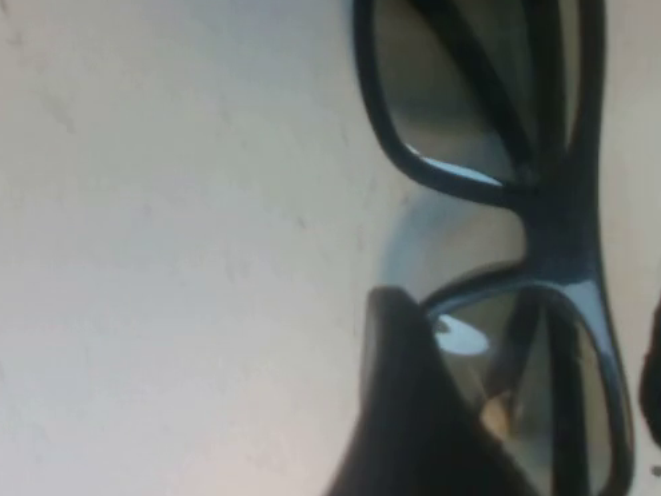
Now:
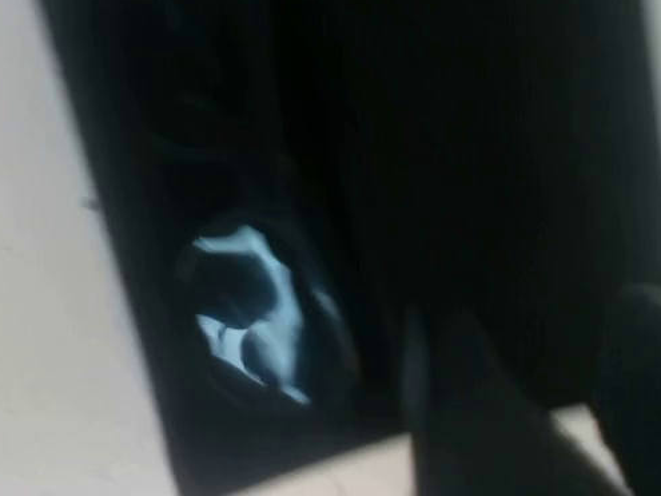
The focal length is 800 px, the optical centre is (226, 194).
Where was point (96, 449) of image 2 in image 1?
out of view
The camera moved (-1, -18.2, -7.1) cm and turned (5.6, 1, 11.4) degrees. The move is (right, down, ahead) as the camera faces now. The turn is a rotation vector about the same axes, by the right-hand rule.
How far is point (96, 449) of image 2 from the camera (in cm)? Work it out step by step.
Same point in image 1: out of view, so can't triangulate
Estimated depth ≈ 23.1 cm
